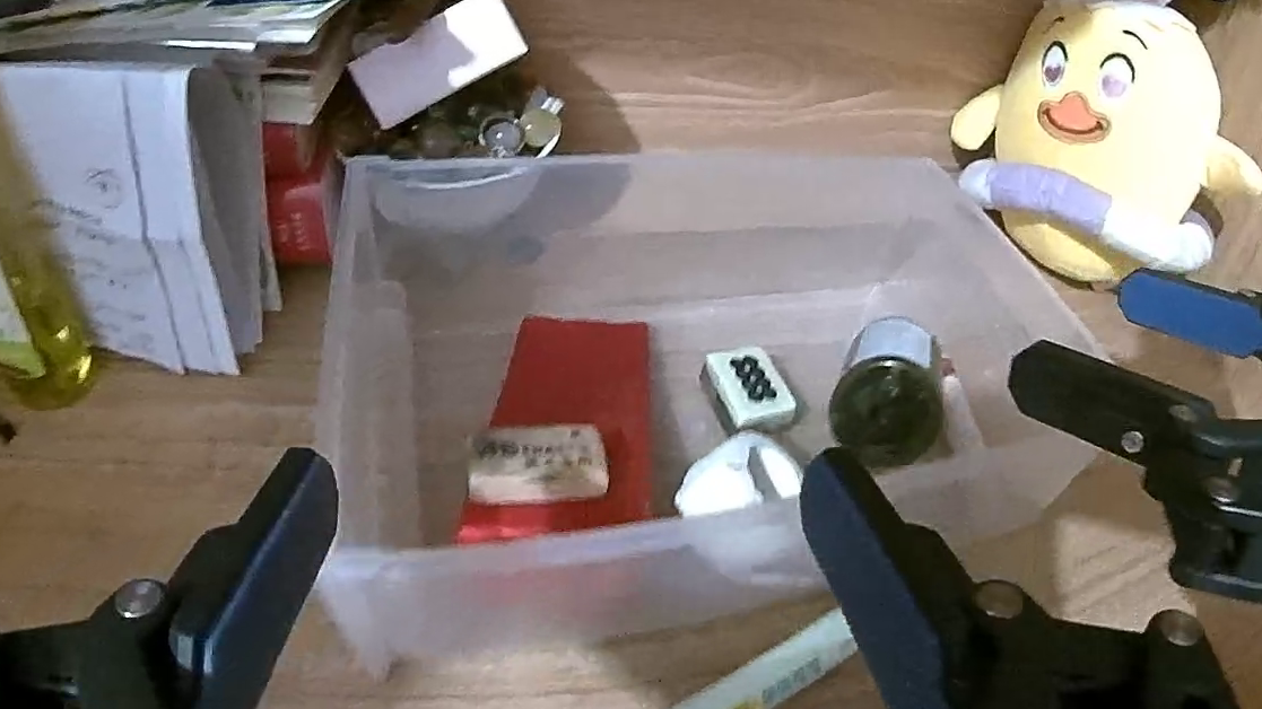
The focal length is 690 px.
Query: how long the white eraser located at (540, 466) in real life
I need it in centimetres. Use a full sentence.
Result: From one end to the other, the white eraser located at (540, 466) is roughly 4.0 cm.
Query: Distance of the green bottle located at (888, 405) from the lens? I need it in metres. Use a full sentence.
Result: The green bottle located at (888, 405) sits 0.225 m from the camera.
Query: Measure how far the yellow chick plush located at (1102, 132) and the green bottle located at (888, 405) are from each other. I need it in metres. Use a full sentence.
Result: The yellow chick plush located at (1102, 132) and the green bottle located at (888, 405) are 0.222 m apart.
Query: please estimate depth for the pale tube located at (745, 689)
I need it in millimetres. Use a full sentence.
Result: The depth of the pale tube located at (745, 689) is 160 mm.
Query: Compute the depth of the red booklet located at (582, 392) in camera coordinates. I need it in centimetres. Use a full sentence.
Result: The z-distance from the camera to the red booklet located at (582, 392) is 24.9 cm.
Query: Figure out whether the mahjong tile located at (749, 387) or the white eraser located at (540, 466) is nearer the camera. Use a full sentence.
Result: Of the mahjong tile located at (749, 387) and the white eraser located at (540, 466), the one nearer the lens is the white eraser.
